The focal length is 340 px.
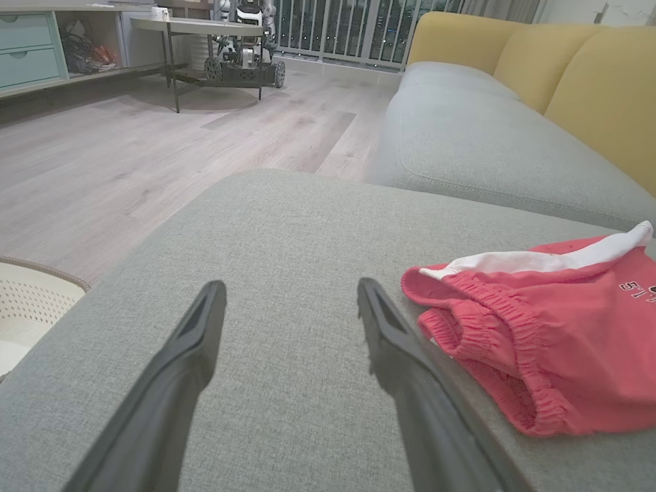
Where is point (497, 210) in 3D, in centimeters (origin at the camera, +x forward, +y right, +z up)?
(46.2, 21.9, 4.7)

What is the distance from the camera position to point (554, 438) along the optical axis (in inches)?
8.54

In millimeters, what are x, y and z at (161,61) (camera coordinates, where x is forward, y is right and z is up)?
(2118, -1140, 1275)

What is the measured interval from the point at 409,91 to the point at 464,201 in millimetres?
1017

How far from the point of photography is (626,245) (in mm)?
341

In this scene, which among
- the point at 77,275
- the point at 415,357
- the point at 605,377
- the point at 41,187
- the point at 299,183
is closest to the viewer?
the point at 415,357

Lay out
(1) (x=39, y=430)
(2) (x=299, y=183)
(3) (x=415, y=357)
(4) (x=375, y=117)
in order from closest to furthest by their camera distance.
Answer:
(3) (x=415, y=357)
(1) (x=39, y=430)
(2) (x=299, y=183)
(4) (x=375, y=117)

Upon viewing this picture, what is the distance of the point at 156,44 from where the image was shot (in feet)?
6.612

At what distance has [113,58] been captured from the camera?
1.848 metres

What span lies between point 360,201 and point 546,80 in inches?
59.28

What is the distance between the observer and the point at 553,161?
28.31 inches

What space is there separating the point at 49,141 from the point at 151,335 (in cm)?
161.0

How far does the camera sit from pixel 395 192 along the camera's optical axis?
0.485 metres

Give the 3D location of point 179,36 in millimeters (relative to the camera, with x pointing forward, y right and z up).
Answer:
(2482, -1189, 1690)

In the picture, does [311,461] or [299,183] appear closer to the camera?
[311,461]

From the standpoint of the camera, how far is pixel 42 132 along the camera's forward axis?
1.360m

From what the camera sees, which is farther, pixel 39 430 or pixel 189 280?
pixel 189 280

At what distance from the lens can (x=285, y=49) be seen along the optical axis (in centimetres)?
338.5

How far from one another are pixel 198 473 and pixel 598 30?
5.685 feet

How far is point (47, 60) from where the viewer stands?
141.4 cm

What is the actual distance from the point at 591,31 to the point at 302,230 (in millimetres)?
1562

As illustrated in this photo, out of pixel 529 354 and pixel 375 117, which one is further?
pixel 375 117

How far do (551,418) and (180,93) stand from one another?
2.470 metres
